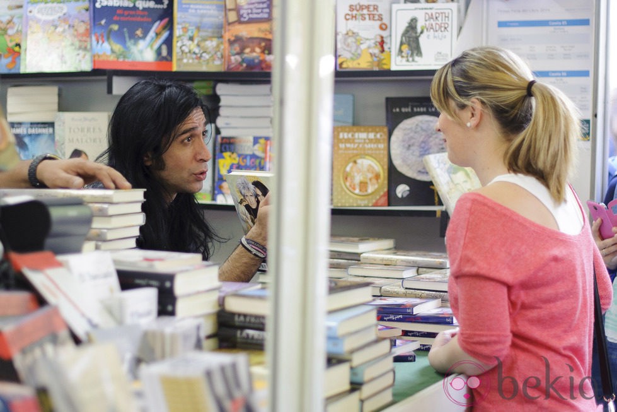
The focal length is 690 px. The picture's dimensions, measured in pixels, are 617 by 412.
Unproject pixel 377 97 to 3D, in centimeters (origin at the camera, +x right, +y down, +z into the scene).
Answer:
(31, -49, 311)

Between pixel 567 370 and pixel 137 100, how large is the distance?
5.08 ft

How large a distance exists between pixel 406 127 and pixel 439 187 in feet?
1.68

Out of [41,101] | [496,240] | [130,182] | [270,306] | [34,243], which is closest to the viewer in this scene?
[270,306]

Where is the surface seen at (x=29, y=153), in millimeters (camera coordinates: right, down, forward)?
(-1344, -255, 3338)

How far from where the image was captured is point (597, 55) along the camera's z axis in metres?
2.83

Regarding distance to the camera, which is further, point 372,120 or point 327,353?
point 372,120

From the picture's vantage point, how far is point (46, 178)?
1.63 metres

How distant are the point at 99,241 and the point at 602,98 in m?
2.26

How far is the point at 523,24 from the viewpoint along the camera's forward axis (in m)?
2.89

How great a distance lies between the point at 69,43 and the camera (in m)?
3.18

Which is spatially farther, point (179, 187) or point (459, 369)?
point (179, 187)

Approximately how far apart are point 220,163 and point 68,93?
1.02 m

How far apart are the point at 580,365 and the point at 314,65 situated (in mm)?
1003

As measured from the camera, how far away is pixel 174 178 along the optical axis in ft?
7.77

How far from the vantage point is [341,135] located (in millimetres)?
2969

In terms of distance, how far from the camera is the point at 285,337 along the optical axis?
0.81 meters

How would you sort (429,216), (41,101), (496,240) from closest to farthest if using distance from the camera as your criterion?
(496,240)
(429,216)
(41,101)

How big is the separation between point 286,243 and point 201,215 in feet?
6.04

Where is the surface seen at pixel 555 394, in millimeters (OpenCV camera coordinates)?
(519, 394, 1453)

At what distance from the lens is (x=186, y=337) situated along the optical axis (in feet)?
3.10

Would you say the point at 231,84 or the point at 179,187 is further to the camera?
the point at 231,84

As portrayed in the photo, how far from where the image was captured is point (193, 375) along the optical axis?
75 cm
